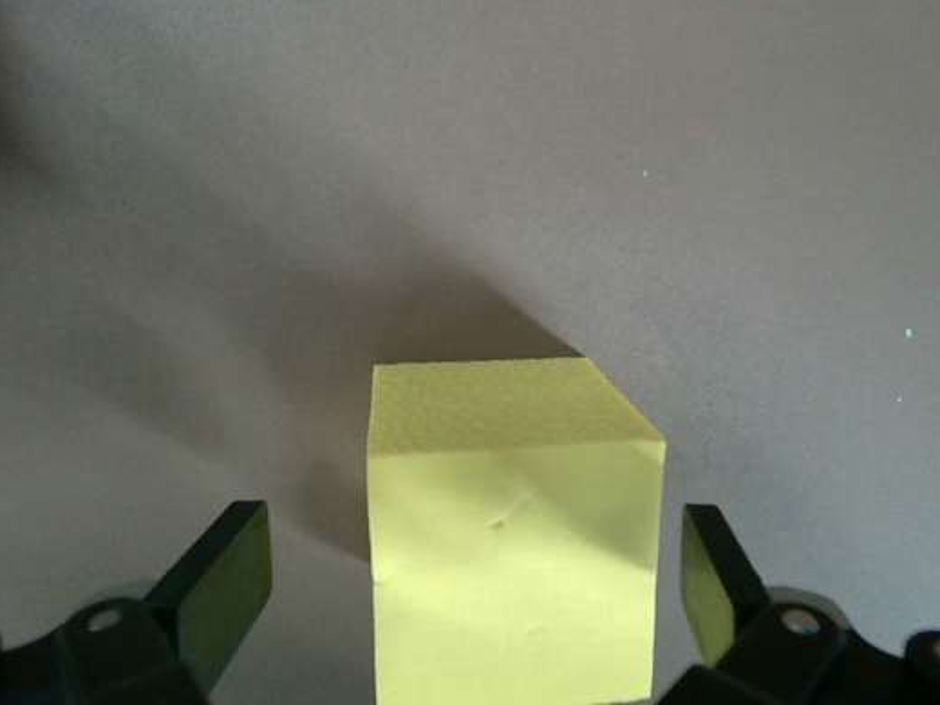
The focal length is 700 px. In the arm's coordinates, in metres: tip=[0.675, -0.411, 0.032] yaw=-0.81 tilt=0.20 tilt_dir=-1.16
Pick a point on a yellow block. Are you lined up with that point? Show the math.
Yellow block: at (512, 534)
Where the gripper would land: (475, 543)
Error right in the image ≈ 0.005 m
Error up in the image ≈ 0.014 m
Image right, in the arm's axes = (cos(yaw), sin(yaw)) = (cos(-0.81), sin(-0.81)) = (0.689, -0.724)
Image up, in the arm's axes = (-sin(yaw), cos(yaw)) = (0.724, 0.689)
Move = error right · image right + error up · image up = 0.005 · (0.689, -0.724) + 0.014 · (0.724, 0.689) = (0.014, 0.006) m
New position = tip + move = (0.675, -0.411) + (0.014, 0.006) = (0.689, -0.405) m
Length of the move = √(0.014² + 0.006²) = 0.015 m
Lined up (within 0.02 m)? 0.015 < 0.02, so yes
